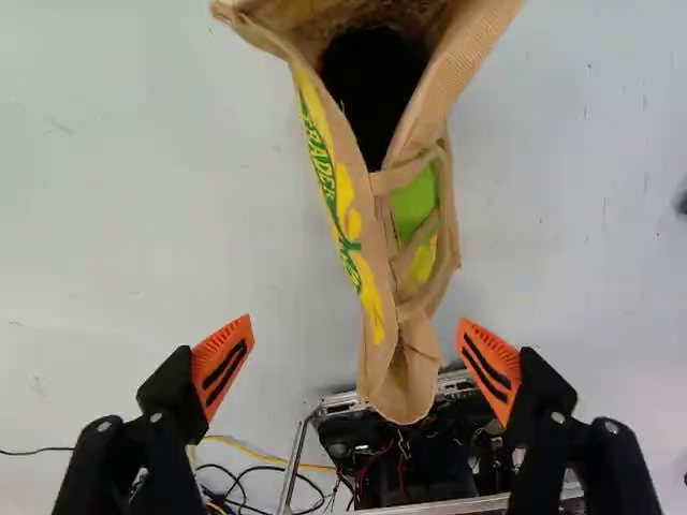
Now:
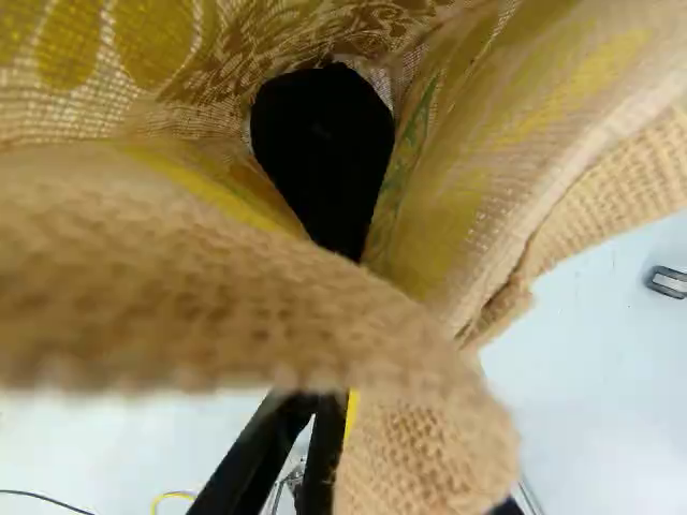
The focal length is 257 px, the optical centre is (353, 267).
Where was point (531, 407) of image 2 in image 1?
[547, 341]
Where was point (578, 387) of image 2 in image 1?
[597, 320]
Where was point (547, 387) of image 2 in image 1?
[565, 321]
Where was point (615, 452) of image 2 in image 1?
[631, 382]
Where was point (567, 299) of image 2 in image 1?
[592, 227]
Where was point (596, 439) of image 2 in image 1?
[612, 370]
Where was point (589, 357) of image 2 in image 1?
[612, 289]
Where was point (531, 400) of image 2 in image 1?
[548, 335]
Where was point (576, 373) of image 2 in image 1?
[597, 306]
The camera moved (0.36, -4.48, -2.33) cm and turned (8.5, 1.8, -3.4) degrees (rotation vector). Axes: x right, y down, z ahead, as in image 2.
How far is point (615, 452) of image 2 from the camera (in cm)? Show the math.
In image 1: (631, 382)
Lens distortion: too large to triangulate
Estimated depth ~ 67.7 cm
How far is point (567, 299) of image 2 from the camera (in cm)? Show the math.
In image 1: (592, 227)
Lens distortion: small
Without the rotation = (592, 227) rotated by (-8.5, -1.8, 3.4) degrees = (576, 279)
Shift in y = 279 - 299 = -20 px
Pixels from centre = 279 - 267 = 12 px
Depth = (focal length * move down - pixels from centre * move ahead) / shift = (257 * (-4.48) - 12 * (-2.33)) / (-20) = (-1151.36 - (-27.96)) / (-20) = -1123.4 / (-20) = 56.2 cm
